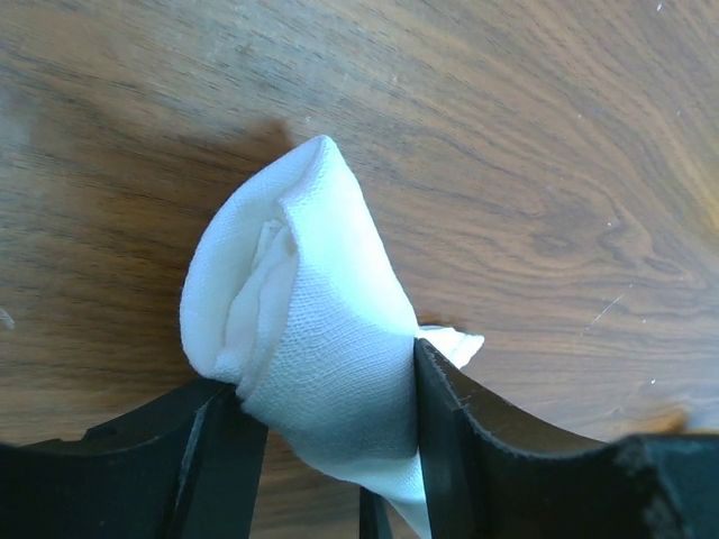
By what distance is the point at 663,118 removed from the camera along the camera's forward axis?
0.20 meters

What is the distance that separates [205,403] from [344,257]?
0.144 ft

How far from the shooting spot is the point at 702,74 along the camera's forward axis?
19.9 cm

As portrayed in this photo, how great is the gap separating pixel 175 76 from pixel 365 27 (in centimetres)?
5.1

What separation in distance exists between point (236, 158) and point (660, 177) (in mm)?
214

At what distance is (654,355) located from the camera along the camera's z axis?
1.109 feet

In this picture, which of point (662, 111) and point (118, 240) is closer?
point (118, 240)

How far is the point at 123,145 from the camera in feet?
0.34

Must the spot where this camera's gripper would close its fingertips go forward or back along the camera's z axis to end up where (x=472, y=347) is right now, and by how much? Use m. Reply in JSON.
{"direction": "forward", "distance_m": 0.055}

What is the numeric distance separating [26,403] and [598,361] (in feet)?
0.99

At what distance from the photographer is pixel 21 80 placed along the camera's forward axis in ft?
0.29

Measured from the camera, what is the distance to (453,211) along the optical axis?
163mm

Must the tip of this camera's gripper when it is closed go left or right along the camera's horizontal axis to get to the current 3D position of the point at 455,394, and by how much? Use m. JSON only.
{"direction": "right", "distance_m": 0.027}

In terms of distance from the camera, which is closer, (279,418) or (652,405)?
(279,418)

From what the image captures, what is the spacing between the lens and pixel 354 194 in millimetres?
110

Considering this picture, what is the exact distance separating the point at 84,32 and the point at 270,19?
0.04 metres

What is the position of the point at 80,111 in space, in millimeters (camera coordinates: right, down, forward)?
(-63, -36, 95)

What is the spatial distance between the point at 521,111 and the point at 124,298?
144mm

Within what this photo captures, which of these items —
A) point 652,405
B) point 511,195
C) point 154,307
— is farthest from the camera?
point 652,405

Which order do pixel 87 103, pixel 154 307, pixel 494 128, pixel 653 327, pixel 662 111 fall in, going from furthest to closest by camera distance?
pixel 653 327 → pixel 662 111 → pixel 494 128 → pixel 154 307 → pixel 87 103

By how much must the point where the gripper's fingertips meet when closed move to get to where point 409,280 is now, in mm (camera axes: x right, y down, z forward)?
(25, -22, 21)

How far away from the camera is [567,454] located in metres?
0.04

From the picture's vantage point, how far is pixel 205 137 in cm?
11.0

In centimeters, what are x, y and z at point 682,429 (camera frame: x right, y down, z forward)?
(36.2, 17.9, 49.6)

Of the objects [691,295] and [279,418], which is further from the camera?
[691,295]

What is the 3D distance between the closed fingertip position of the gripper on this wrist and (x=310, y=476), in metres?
0.09

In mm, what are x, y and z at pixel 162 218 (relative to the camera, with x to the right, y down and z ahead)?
(-54, -14, 114)
